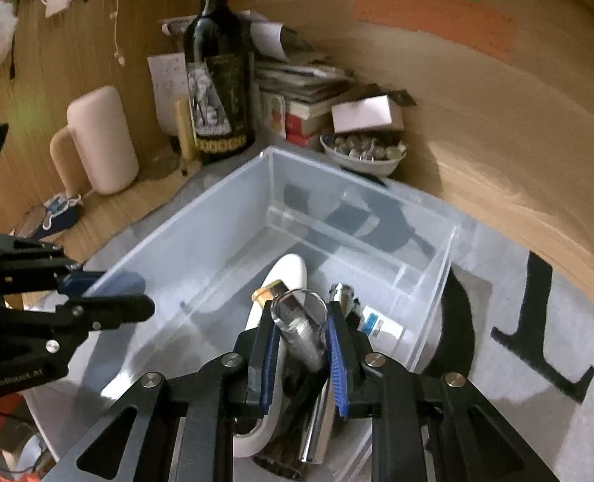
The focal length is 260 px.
3D dist the spot at (302, 111) to the spot at (83, 316) (centimetres): 29
3D dist the spot at (155, 115) to the spot at (174, 207) (centimetres): 22
3D dist the spot at (270, 239) to the spot at (442, 346) (centimetres): 18
the spot at (464, 210) depth (from camera) (centimetres): 32
